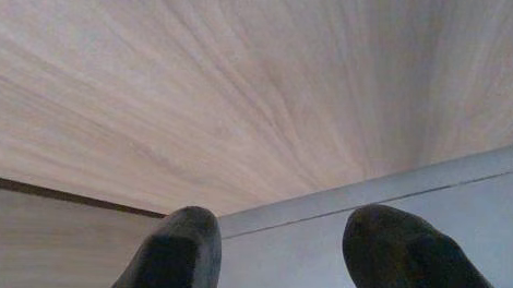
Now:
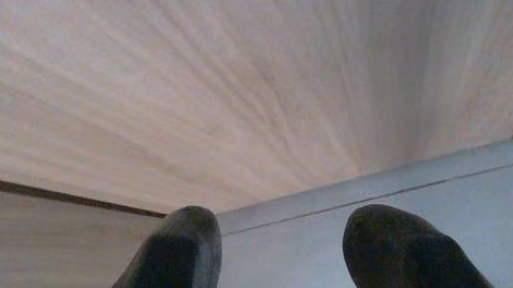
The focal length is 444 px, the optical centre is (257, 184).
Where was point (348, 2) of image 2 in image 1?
[358, 6]
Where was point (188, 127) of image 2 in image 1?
[194, 128]
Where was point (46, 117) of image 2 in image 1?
[54, 116]
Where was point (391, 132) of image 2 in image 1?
[396, 136]
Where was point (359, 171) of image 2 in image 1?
[363, 175]
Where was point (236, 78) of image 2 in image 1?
[244, 79]
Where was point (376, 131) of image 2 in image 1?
[381, 135]
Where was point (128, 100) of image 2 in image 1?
[136, 101]
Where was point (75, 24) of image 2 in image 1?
[87, 24]
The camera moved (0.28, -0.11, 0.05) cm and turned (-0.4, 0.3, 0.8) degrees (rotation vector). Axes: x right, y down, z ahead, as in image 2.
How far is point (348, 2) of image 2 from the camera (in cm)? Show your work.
Same point in image 1: (358, 6)
Lens distortion: small
Corrected for the turn = (358, 6) rotated by (0.4, -0.3, -0.8) degrees = (353, 1)
Shift in x = 353 - 348 = 5 px, too small to triangulate
Depth ~ 23.5 cm
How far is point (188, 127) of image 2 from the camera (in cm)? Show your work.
Same point in image 1: (194, 128)
Lens distortion: small
Corrected for the turn = (194, 128) rotated by (0.4, -0.3, -0.8) degrees = (191, 126)
Shift in x = 191 - 188 = 3 px, too small to triangulate
Depth ~ 35.9 cm
